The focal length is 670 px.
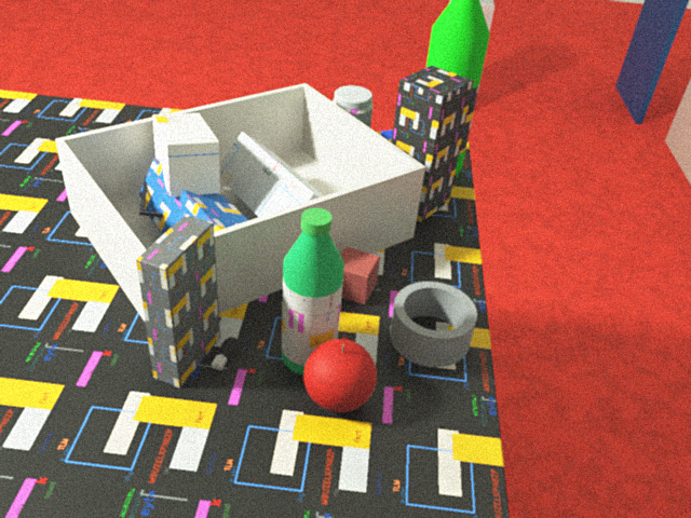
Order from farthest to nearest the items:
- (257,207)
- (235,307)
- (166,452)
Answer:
(257,207) > (235,307) > (166,452)

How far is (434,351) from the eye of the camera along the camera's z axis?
30.62 inches

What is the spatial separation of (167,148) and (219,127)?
0.694 feet

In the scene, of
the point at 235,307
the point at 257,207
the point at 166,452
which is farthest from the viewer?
the point at 257,207

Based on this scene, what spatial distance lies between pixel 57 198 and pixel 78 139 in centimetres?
13.1

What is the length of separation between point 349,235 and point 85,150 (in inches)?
15.12

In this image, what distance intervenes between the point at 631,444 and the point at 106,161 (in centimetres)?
153.7

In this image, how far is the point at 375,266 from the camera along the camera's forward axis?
862 millimetres

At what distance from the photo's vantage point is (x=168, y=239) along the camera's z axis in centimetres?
67.3

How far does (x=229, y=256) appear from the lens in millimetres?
794

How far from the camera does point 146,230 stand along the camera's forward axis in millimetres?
955

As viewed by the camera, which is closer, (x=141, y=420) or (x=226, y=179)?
(x=141, y=420)

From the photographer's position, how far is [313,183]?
108.3cm

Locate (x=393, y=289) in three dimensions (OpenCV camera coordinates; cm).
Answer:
(6.4, 4.1, 89.8)

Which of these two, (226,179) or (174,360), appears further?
(226,179)

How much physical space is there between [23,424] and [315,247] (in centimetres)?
35.1

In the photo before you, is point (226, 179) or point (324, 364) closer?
point (324, 364)

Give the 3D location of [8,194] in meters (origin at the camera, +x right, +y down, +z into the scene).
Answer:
(-0.502, -0.096, 1.003)

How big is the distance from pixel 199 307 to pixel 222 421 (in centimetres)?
12.4

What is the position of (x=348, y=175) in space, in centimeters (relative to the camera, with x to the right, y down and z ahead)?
(0.4, -13.3, 107.2)

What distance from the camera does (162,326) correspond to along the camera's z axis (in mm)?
689

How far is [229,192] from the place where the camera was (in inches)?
41.17

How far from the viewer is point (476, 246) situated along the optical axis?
0.99 meters
